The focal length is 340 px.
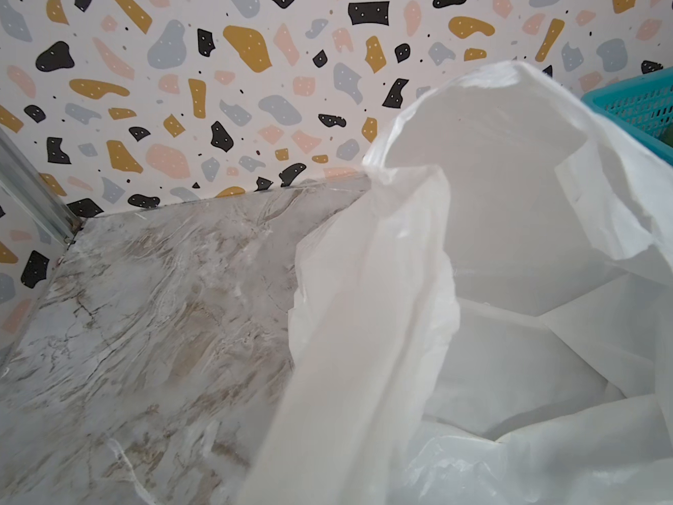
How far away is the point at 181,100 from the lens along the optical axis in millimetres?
495

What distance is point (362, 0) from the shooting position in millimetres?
442

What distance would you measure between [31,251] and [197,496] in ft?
1.524

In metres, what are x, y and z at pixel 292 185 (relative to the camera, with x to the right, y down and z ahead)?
(-0.073, -0.104, 0.599)

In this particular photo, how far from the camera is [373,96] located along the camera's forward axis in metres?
0.518

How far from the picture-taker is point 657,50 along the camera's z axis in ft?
1.663

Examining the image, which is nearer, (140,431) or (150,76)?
(140,431)

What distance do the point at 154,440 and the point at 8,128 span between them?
1.486 feet

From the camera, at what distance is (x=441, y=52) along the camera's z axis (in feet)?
1.602

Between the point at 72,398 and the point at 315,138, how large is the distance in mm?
434

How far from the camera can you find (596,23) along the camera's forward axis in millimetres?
479

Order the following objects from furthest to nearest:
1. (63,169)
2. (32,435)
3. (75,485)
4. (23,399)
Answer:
(63,169) → (23,399) → (32,435) → (75,485)

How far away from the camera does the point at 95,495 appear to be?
11.71 inches

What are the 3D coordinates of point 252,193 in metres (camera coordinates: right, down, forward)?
(-0.137, -0.089, 0.585)

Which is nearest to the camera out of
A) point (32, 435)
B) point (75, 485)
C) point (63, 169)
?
point (75, 485)

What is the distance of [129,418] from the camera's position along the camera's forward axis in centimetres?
34.0

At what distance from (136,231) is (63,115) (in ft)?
0.534

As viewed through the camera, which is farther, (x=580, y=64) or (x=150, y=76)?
(x=580, y=64)

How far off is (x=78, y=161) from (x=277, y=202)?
0.970 feet

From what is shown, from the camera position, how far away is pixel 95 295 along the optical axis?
45.8 centimetres

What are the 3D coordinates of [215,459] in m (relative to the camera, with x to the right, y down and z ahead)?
(-0.107, 0.174, 0.303)

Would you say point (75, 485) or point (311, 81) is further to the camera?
point (311, 81)

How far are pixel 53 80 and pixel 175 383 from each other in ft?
1.291
